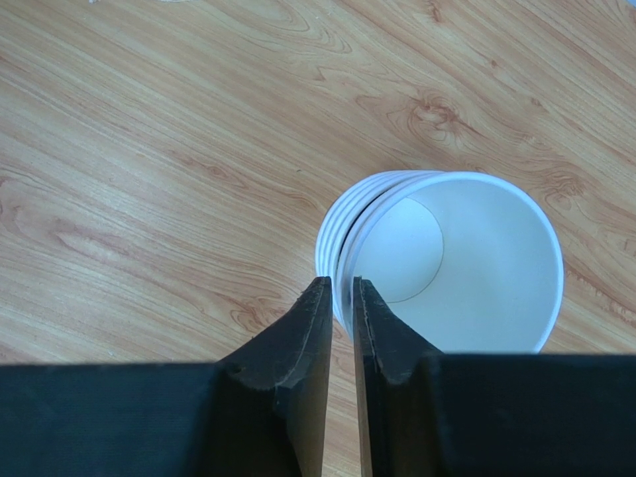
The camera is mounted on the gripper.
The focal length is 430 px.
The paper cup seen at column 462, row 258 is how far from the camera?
roughly 21.3 cm
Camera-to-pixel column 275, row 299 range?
roughly 31.1 cm
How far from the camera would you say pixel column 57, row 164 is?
roughly 28.4 cm
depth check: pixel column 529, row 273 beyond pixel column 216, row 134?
no
